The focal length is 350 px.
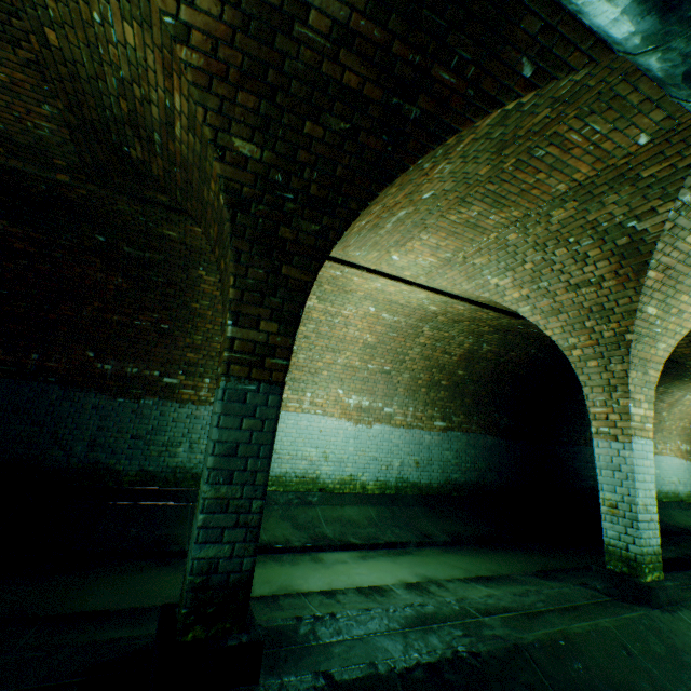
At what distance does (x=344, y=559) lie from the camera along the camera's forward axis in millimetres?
5750

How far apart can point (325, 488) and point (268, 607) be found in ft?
13.2

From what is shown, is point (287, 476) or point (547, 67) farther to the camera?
point (287, 476)

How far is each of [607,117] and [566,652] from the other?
181 inches

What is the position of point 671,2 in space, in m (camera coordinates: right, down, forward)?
(1.32, -1.39, 1.40)

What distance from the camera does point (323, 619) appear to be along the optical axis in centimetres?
298

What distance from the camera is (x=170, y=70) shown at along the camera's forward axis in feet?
7.52

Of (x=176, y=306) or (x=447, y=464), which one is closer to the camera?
(x=176, y=306)

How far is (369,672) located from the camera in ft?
7.81

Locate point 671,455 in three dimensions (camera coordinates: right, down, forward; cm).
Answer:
(1287, 433, 1366)

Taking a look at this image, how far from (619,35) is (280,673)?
4033 mm

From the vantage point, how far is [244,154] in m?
2.44

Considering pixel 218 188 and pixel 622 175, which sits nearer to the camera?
pixel 218 188

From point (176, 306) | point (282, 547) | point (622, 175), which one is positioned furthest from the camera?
point (176, 306)

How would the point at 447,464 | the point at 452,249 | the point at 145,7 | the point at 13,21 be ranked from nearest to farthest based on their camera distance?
the point at 145,7, the point at 13,21, the point at 452,249, the point at 447,464

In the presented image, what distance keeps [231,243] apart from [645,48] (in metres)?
2.51

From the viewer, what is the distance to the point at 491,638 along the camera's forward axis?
295cm

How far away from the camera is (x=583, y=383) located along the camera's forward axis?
499cm

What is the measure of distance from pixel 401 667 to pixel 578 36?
453 centimetres

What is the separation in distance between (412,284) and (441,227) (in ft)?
5.74

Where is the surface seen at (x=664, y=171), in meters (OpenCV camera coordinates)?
(3.04, -1.66, 3.29)

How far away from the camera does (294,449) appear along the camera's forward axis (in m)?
7.59

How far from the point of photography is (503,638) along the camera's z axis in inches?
117
